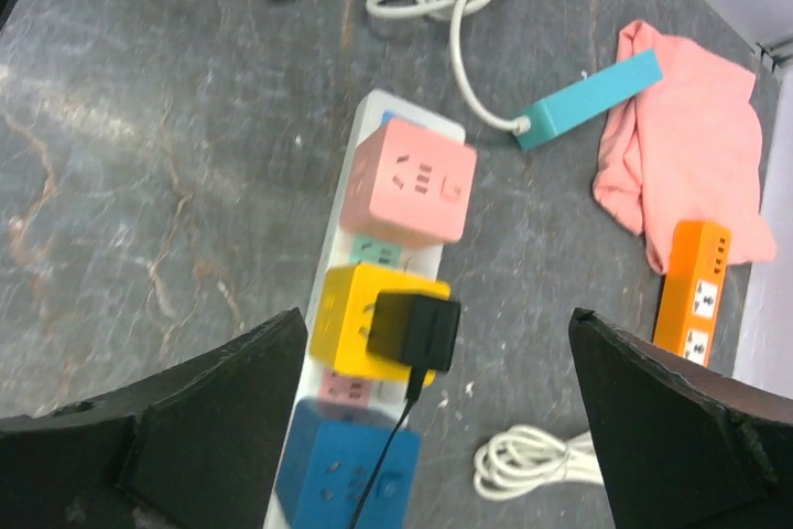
Q1. Turn this photo 90° to the right: does the pink cube seen at (406,201) end up above or below the short orange power strip?
A1. above

Q2. Someone told to hand over the right one of the pink cube seen at (406,201) and the short orange power strip, as seen in this photo, gives the pink cube seen at (406,201). Was that wrong?
A2. yes

Q3. Which of the short orange power strip or the pink cube seen at (406,201) leaves more empty space between itself and the top of the image?
A3. the short orange power strip

Q4. Switching sharp focus from the short orange power strip to the pink cube seen at (406,201), should the focus distance move nearer or farther?
A4. nearer

Q5. Suppose a cable pulls the short orange power strip and the pink cube seen at (406,201) toward the lens at the same speed. Does the short orange power strip arrive first?
A5. no

